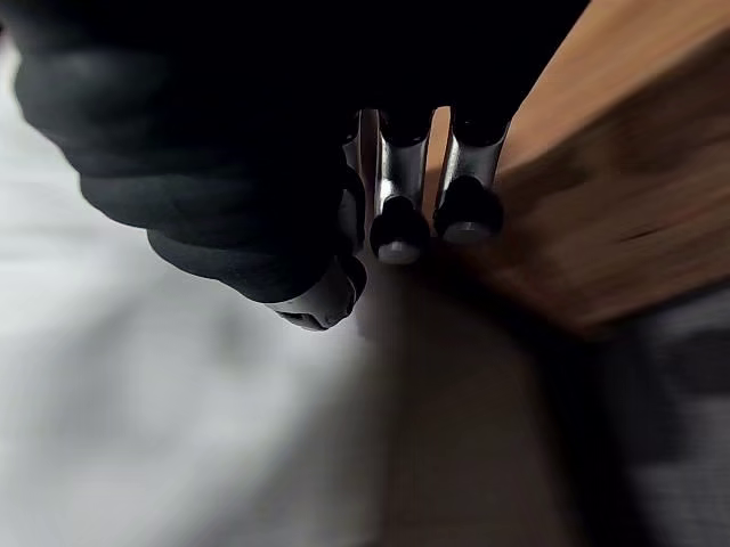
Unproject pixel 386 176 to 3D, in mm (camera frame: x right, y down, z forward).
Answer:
(12, -44, 136)

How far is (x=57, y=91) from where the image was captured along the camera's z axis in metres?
0.04

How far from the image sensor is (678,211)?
24.9 centimetres

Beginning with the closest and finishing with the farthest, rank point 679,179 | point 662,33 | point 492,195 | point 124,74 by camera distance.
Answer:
point 124,74 → point 492,195 → point 662,33 → point 679,179

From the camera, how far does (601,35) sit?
199mm

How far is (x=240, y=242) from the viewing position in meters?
0.06

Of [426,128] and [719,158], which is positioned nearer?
[426,128]

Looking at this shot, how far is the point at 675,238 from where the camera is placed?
0.28 meters

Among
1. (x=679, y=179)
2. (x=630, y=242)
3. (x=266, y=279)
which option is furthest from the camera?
(x=630, y=242)

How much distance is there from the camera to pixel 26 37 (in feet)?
0.12

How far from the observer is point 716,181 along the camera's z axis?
224 mm

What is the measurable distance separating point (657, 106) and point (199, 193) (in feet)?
0.78

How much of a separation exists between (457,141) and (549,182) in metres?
0.14

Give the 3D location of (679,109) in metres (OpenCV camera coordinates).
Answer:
(0.173, -0.095, 0.181)

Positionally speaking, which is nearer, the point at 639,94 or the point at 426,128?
the point at 426,128

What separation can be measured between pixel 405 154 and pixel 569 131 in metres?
0.13

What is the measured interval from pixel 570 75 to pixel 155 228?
24.9cm

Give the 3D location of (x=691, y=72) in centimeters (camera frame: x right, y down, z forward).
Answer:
(16.7, -10.7, 16.6)

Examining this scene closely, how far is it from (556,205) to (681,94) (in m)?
0.09

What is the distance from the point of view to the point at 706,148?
20.0 centimetres

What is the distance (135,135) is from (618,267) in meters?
0.39

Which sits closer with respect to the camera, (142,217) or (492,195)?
(142,217)

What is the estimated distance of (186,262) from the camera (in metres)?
0.07
